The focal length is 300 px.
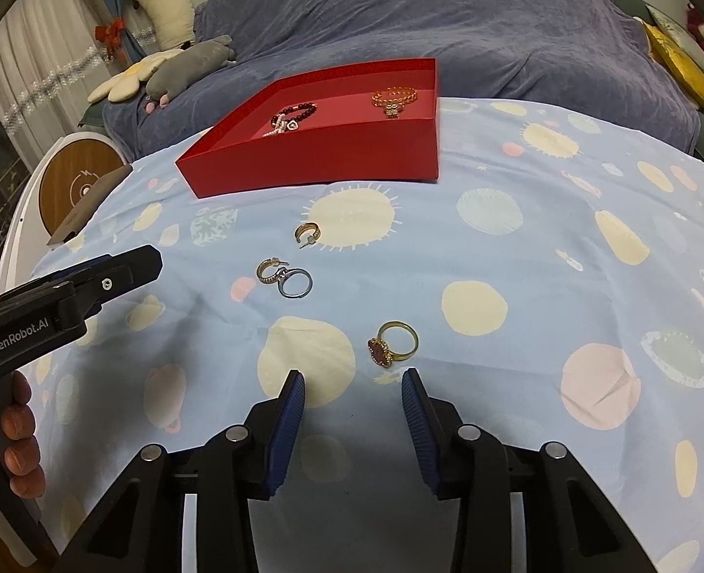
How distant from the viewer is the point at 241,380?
0.142m

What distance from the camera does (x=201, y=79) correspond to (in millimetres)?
893

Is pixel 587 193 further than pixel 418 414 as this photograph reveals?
Yes

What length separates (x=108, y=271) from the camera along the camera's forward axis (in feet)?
0.328

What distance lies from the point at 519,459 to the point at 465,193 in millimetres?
176

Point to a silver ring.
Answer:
(295,283)

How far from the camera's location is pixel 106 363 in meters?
0.168

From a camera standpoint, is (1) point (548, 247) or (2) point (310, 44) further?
(2) point (310, 44)

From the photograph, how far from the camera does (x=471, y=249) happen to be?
165 mm

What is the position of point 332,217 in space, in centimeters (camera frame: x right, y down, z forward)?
(-1.4, -4.8, 20.3)

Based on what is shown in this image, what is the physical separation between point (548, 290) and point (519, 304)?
0.073 feet

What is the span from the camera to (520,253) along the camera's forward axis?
15.6 cm

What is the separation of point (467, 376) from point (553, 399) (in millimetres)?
44

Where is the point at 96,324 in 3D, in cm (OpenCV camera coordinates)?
(-23.2, 3.1, 19.6)

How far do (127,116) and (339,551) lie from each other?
145.5 cm

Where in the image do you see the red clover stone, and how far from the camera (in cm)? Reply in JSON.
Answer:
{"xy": [380, 353], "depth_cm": 13.8}

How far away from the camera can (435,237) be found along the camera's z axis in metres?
0.175

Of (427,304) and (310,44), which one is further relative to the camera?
(310,44)

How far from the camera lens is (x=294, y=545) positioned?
0.291 feet
